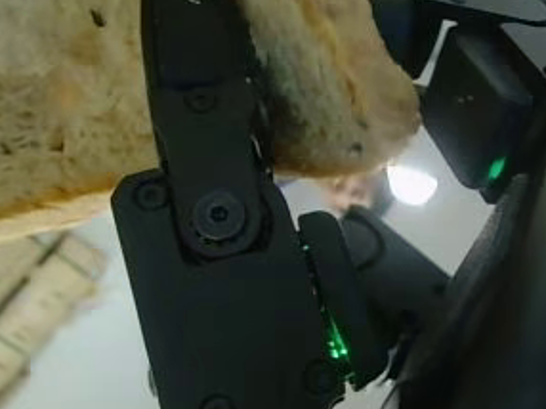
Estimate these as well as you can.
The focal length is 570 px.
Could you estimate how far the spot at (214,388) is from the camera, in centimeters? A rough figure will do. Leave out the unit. 7
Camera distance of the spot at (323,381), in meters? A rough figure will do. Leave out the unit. 0.07
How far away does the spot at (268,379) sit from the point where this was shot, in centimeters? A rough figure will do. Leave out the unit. 7
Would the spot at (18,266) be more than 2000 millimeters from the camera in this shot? yes
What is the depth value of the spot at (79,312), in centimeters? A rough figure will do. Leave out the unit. 370
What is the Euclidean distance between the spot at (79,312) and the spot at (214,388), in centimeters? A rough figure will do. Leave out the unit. 386
